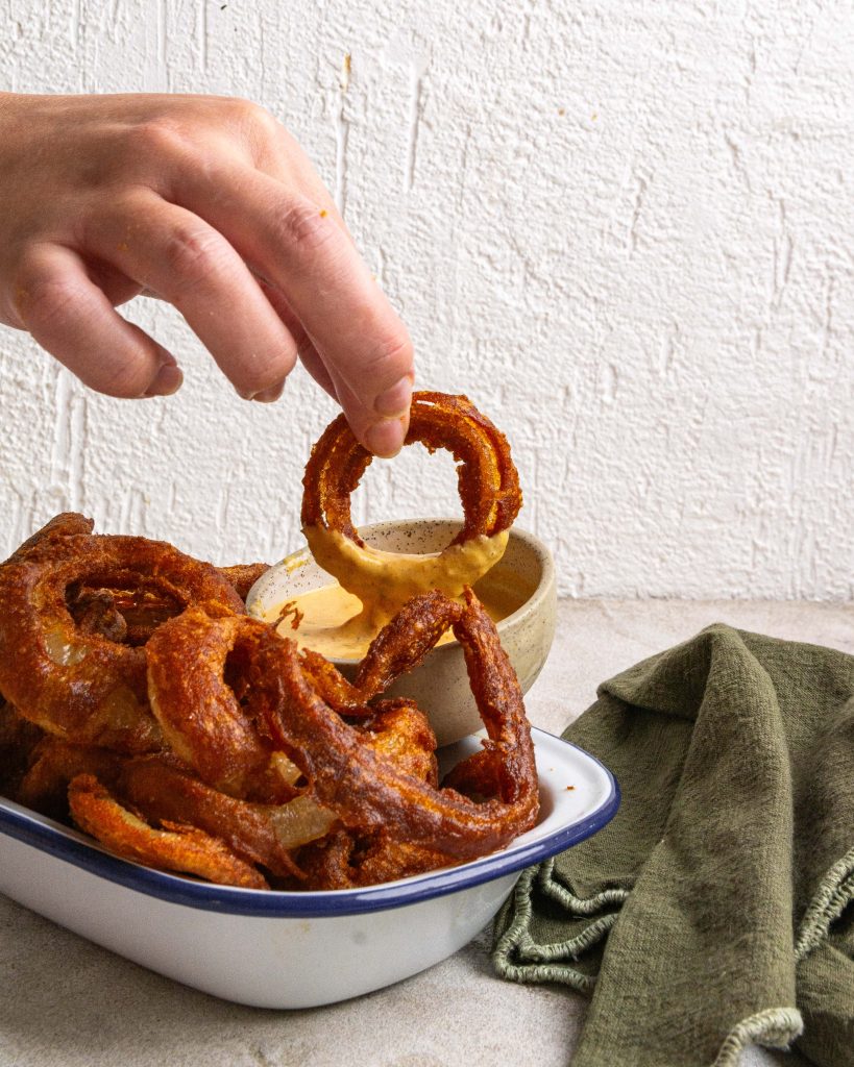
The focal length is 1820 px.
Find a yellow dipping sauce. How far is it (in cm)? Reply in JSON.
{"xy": [361, 625], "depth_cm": 70.6}
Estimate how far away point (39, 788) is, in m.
0.582
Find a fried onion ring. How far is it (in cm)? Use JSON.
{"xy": [399, 789], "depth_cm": 55.1}
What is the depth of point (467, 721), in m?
0.655
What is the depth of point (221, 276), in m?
0.520
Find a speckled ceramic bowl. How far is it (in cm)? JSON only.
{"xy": [447, 658], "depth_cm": 63.8}
